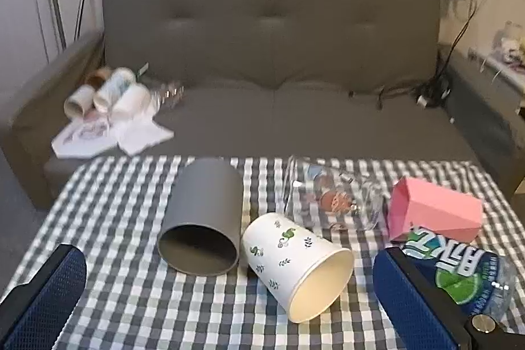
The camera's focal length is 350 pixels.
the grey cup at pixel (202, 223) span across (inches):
2.6
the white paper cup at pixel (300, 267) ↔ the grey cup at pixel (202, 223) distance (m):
0.086
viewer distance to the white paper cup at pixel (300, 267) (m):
0.245
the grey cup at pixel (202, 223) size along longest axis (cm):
11.4
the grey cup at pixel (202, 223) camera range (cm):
28.0
